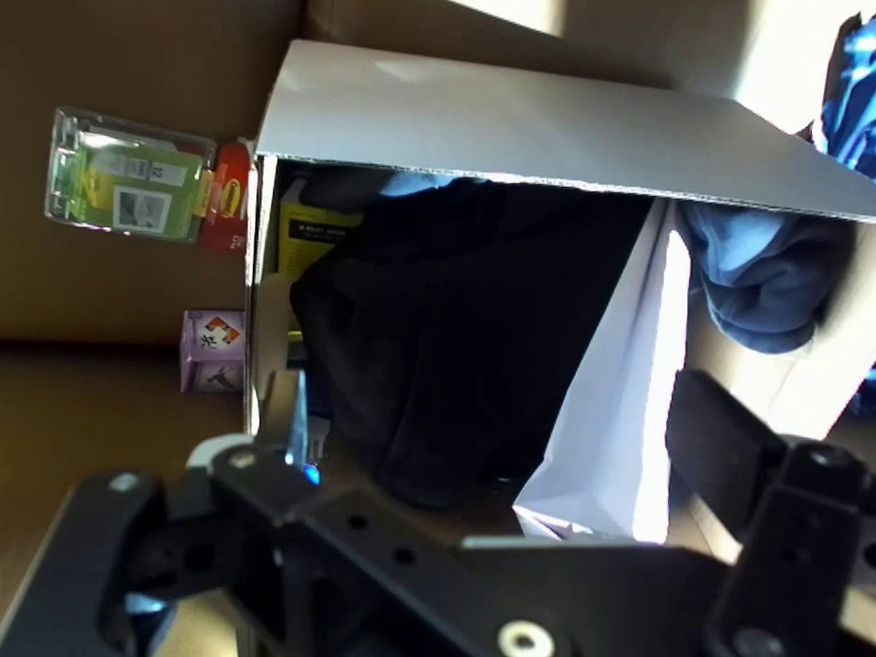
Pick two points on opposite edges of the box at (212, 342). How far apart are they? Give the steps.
Physical span ≈ 8.0 cm
Opposite edges: (211, 392), (213, 312)
Apparent span = sqrt((213 - 211)^2 + (392 - 312)^2) = 80 px
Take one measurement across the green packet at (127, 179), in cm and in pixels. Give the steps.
Physical span ≈ 9.0 cm
Opposite edges: (118, 231), (138, 124)
Apparent span = sqrt((138 - 118)^2 + (231 - 124)^2) = 109 px
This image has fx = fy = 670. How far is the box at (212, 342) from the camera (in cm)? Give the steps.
Distance = focal length * physical span / apparent span = 670 * 8.0 / 80 = 67.0 cm
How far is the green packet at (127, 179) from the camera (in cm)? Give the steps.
Distance = focal length * physical span / apparent span = 670 * 9.0 / 109 = 55.3 cm
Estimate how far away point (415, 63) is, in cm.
53.5
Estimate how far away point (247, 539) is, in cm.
11.3
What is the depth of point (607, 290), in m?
0.459
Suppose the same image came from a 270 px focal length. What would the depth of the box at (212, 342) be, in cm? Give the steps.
Distance = focal length * physical span / apparent span = 270 * 8.0 / 80 = 27.0 cm
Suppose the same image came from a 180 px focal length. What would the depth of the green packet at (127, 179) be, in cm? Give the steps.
Distance = focal length * physical span / apparent span = 180 * 9.0 / 109 = 14.9 cm
